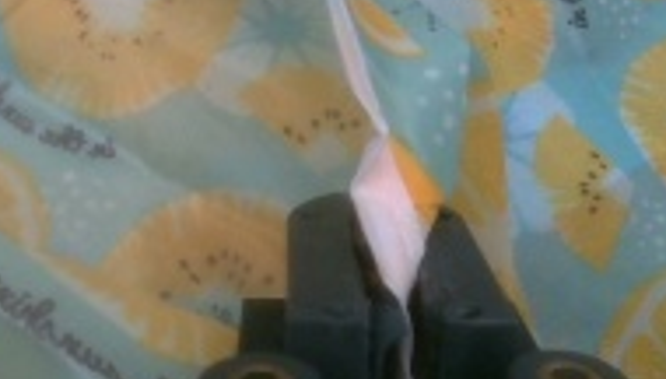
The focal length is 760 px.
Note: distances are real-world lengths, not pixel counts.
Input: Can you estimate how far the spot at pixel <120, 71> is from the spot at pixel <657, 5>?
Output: 13 cm
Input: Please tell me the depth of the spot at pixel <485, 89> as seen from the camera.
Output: 17 cm
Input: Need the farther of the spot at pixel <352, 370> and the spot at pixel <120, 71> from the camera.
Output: the spot at pixel <120, 71>
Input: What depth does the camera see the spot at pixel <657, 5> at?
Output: 19 cm
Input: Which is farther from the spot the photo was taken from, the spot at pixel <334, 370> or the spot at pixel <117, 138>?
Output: the spot at pixel <117, 138>
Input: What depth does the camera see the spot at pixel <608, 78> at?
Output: 17 cm
